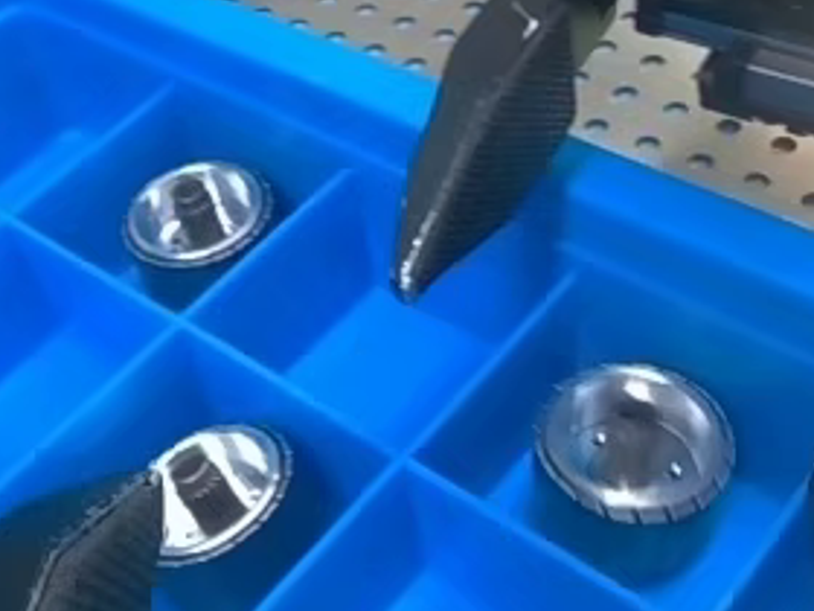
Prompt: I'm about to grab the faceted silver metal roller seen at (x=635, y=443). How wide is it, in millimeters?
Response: 34

